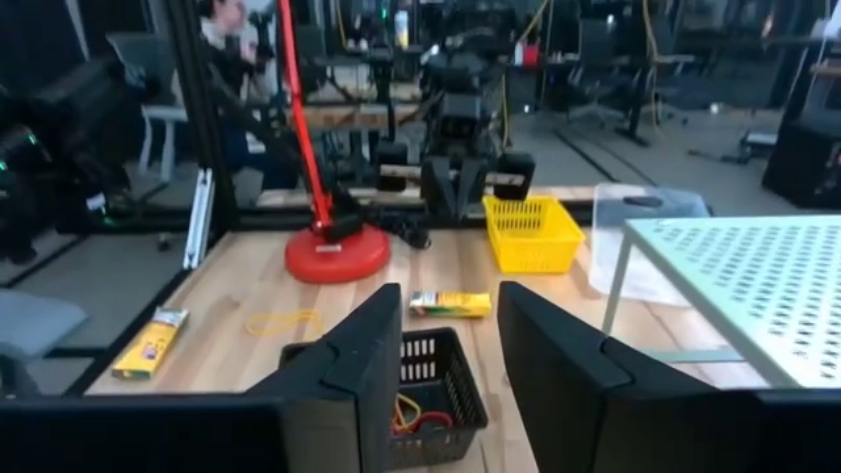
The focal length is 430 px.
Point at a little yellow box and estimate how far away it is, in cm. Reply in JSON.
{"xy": [141, 360], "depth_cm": 41.3}
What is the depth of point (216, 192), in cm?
67.7
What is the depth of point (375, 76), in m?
1.657
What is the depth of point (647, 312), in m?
0.499
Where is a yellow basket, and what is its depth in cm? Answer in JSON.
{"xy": [518, 224], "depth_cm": 68.2}
